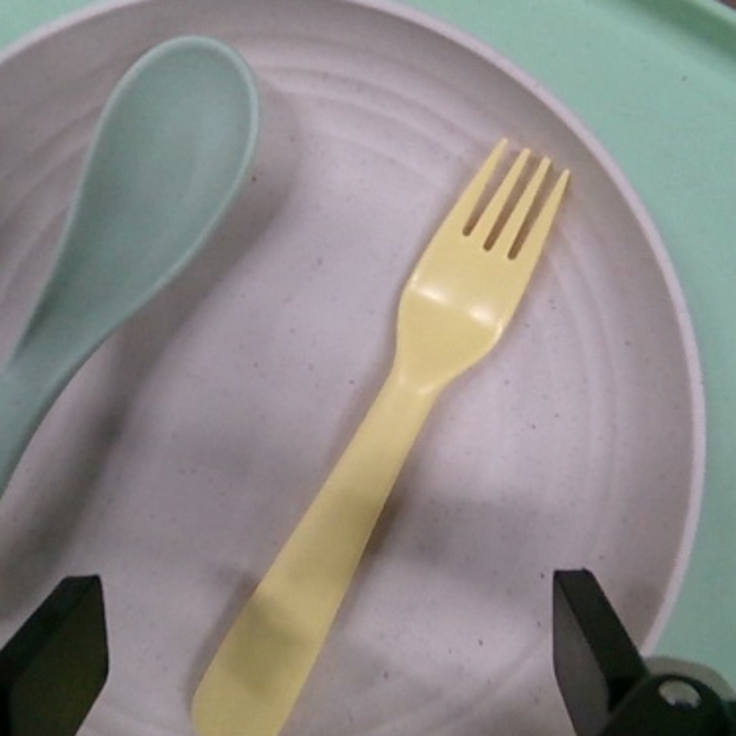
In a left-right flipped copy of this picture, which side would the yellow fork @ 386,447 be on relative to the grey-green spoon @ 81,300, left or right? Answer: Left
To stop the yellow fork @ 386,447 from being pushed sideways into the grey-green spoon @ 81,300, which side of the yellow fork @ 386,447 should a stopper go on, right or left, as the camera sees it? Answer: Left
